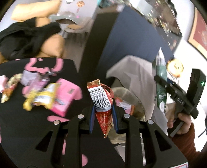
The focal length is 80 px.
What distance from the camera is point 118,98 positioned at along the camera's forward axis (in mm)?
402

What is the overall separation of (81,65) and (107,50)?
560 millimetres

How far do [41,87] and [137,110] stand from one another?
0.428 m

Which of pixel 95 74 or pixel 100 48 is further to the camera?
pixel 95 74

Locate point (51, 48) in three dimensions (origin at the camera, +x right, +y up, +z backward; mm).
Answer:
(-312, 207, -378)

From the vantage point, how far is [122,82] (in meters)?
0.513

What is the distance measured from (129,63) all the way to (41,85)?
457 mm

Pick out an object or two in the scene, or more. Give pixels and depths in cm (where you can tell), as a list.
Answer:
- carton (161, 74): 16.1 cm
- yellow packet (41, 99): 16.5 cm
- white cloth (132, 72): 43.9 cm
- blue panel (129, 36): 38.0 cm
- trash bag (129, 103)
- red snack wrapper (102, 101): 10.3 cm

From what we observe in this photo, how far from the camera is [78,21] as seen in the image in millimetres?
1636

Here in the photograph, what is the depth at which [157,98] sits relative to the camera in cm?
16.8

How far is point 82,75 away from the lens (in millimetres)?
796

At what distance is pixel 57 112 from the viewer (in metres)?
0.198

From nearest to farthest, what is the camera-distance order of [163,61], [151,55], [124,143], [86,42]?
[163,61] < [124,143] < [151,55] < [86,42]

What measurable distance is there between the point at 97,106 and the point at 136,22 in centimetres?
46.6

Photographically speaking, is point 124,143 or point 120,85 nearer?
point 124,143

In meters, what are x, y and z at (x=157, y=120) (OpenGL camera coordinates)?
(0.277, -0.190, -0.298)

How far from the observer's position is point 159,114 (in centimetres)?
31.3

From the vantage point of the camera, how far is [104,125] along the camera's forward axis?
104 millimetres
